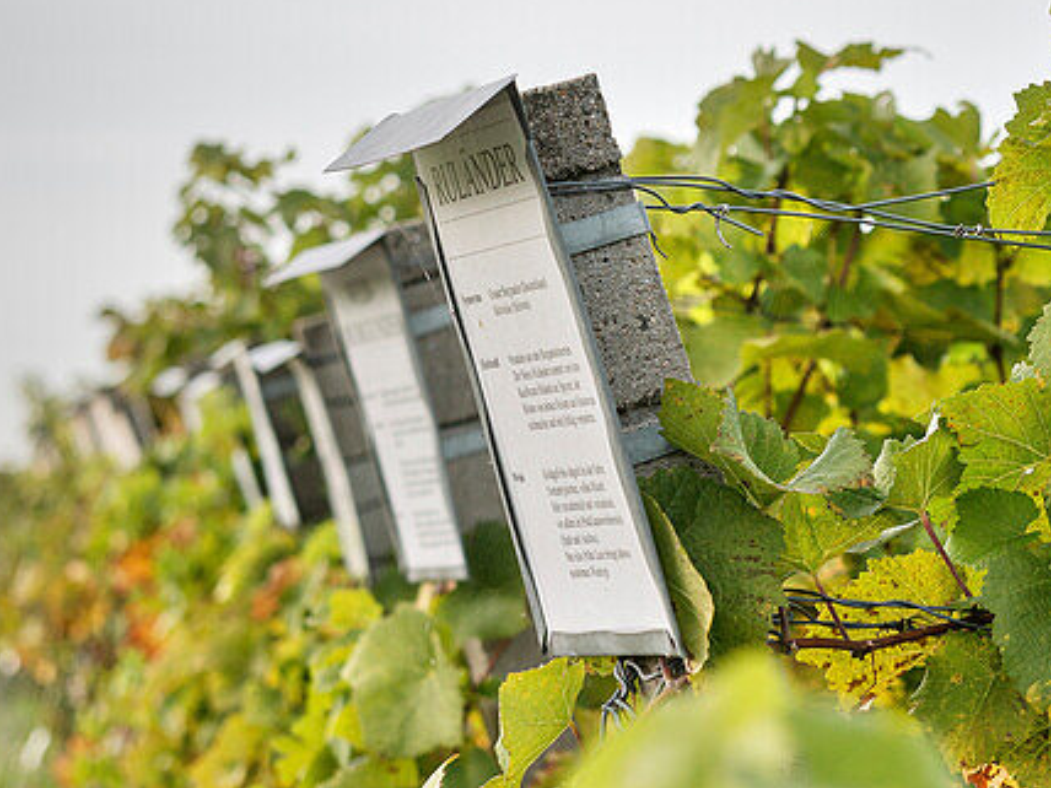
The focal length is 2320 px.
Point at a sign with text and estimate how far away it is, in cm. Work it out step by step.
Location: (536, 379)
Endpoints: (450, 99), (622, 654)
Span in the image = sqrt((622 - 450)**2 + (654 - 99)**2) = 581 px
True span ~ 31.6 cm
Depth = focal length * true span / span in the image = 2320 * 31.6 / 581 = 126.2 cm
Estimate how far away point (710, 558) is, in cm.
123.1
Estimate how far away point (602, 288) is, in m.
1.250
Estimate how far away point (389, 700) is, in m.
1.683
